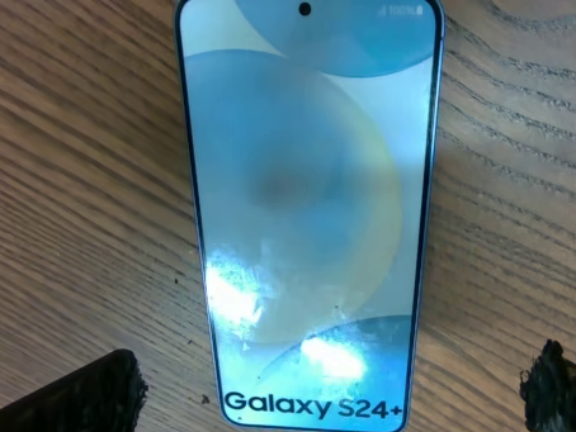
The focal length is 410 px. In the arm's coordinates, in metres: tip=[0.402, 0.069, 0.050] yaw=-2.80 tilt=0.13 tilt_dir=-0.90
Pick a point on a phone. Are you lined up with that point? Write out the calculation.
Phone: at (311, 74)
Where the gripper would land: (345, 282)
Error right in the picture ≈ -0.010 m
Error up in the picture ≈ 0.066 m
Picture right, in the arm's axes = (cos(yaw), sin(yaw)) = (cos(-2.80), sin(-2.80)) = (-0.942, -0.335)
Picture up, in the arm's axes = (-sin(yaw), cos(yaw)) = (0.335, -0.942)
Move = error right × picture right + error up × picture up = -0.010 × (-0.942, -0.335) + 0.066 × (0.335, -0.942) = (0.032, -0.059) m
New position = tip + move = (0.402, 0.069) + (0.032, -0.059) = (0.434, 0.010) m
Distance to move = √(0.032² + (-0.059)²) = 0.067 m
Lined up (within 0.02 m)? 0.067 ≥ 0.02, so no
